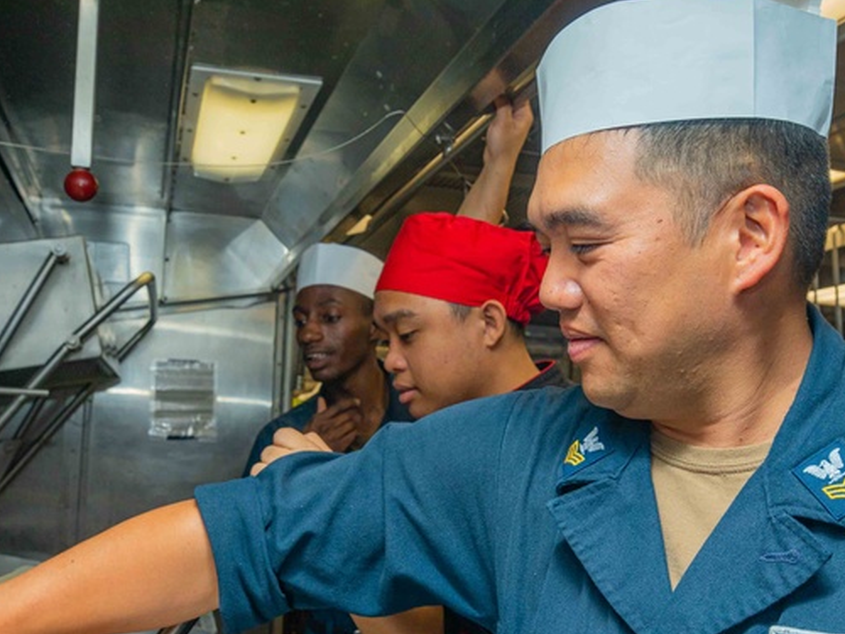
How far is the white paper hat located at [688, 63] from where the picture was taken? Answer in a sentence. The camera is 85.4 centimetres from the white paper hat located at [688, 63].
